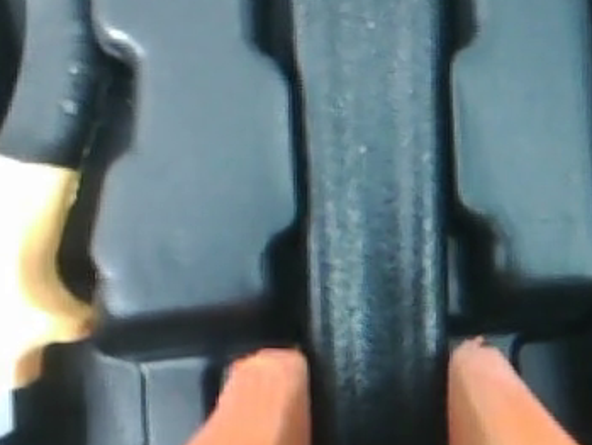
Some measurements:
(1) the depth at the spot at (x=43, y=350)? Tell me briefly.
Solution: The depth is 121 mm.
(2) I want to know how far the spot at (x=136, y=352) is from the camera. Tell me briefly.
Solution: Roughly 115 mm.
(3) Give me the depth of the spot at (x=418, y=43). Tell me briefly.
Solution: The spot at (x=418, y=43) sits about 102 mm away.
